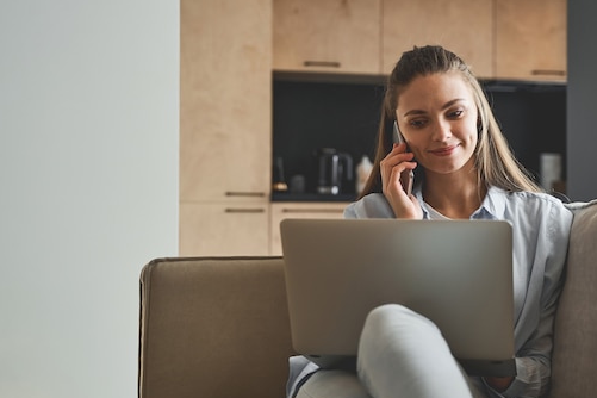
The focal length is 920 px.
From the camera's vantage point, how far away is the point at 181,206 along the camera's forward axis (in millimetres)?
4400

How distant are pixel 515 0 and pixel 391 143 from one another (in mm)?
3079

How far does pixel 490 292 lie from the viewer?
132 centimetres

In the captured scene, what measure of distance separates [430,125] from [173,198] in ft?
3.23

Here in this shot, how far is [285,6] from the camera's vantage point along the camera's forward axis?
4.61m

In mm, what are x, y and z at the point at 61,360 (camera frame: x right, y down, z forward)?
(-663, 452, 2589)

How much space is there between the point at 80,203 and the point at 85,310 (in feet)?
0.99

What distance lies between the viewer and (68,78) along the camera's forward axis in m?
2.56

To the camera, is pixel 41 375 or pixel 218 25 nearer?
pixel 41 375

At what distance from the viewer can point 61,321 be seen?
8.47 ft

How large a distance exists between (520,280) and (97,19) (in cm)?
148

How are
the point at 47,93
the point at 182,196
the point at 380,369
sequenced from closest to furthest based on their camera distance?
the point at 380,369, the point at 47,93, the point at 182,196

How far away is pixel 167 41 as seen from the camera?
2605 millimetres

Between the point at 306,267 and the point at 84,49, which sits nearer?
the point at 306,267

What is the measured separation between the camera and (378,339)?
1187 mm

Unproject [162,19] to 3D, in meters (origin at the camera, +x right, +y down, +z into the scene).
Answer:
(-0.38, -0.51, 2.60)

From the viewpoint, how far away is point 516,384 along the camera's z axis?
1567mm

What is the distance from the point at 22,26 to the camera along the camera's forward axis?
2543 millimetres

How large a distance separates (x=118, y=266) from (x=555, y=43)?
3076 mm

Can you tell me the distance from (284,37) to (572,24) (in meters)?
1.71

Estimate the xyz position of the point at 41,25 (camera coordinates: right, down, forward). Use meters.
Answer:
(-0.71, -0.48, 2.55)

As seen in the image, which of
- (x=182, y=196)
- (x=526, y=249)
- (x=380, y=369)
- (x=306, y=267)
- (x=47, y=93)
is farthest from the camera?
(x=182, y=196)

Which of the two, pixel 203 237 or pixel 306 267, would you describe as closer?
pixel 306 267
